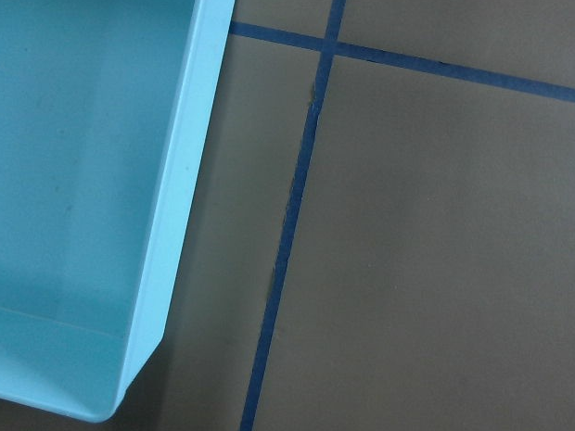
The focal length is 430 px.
Q: Please estimate how far the surface at (x=282, y=200) lies from the surface at (x=21, y=187). I need it in m. Roughly is fine.
A: 0.21 m
Q: Estimate how far from the lens the surface at (x=375, y=105) is. I need it in m. Roughly is fine.
A: 0.34 m
Q: How far are the surface at (x=125, y=128) and the surface at (x=185, y=197) from each other? I need it in m. Roughly is fine.
A: 0.09 m
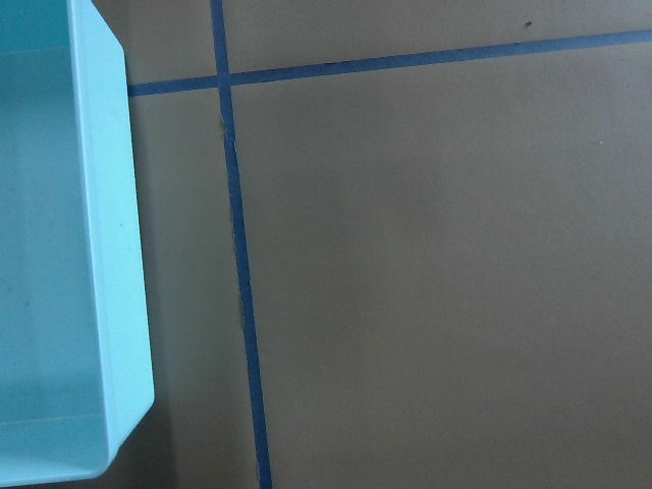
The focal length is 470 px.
Q: Please estimate how far the surface at (x=385, y=155) lies from the surface at (x=174, y=180). I need it in m. Roughly is fine.
A: 0.18 m
Q: Estimate how far from the lens the surface at (x=493, y=140) is. I need it in m. Roughly is fine.
A: 0.39 m
Q: How far are the surface at (x=360, y=126) and the surface at (x=55, y=300) from each other? I need it in m. Roughly is fine.
A: 0.29 m
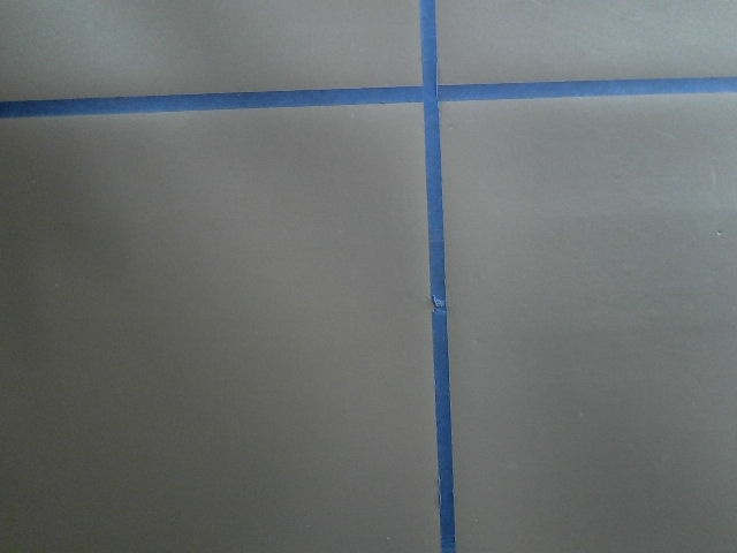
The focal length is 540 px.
Q: Please estimate how far the surface at (x=401, y=138) lies from the surface at (x=564, y=136). I need it in m. Roughly is fine.
A: 0.11 m
Q: Estimate how far from the lens the surface at (x=73, y=262) is. I need it in m. Roughly is fine.
A: 0.34 m
Q: How far are the surface at (x=47, y=128) and the surface at (x=203, y=331) from each other? I need it in m. Roughly is fine.
A: 0.16 m
